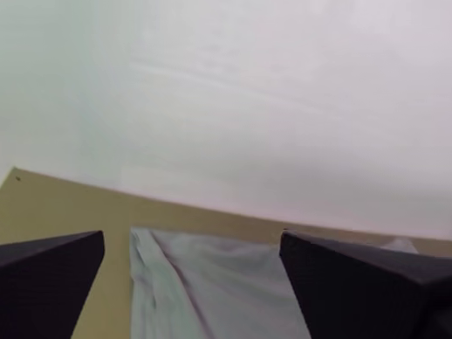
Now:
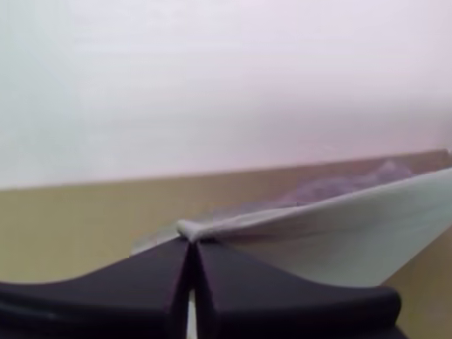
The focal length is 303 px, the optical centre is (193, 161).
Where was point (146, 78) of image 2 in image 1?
[193, 109]
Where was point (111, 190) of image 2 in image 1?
[134, 202]
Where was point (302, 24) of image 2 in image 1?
[340, 93]
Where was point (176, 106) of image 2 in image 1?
[213, 142]
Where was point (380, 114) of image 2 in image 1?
[396, 193]
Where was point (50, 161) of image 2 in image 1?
[86, 160]
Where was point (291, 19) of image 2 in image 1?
[331, 86]
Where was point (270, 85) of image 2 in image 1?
[300, 143]
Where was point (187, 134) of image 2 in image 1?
[216, 170]
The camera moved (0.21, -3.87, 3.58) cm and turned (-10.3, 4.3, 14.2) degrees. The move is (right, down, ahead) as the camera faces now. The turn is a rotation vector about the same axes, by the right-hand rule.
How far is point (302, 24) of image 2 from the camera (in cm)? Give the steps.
Match in image 1: (340, 93)
Lens distortion: too large to triangulate
Depth: about 39.6 cm
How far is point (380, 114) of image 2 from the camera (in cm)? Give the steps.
Match in image 1: (396, 193)
Lens distortion: too large to triangulate
Depth: about 56.9 cm
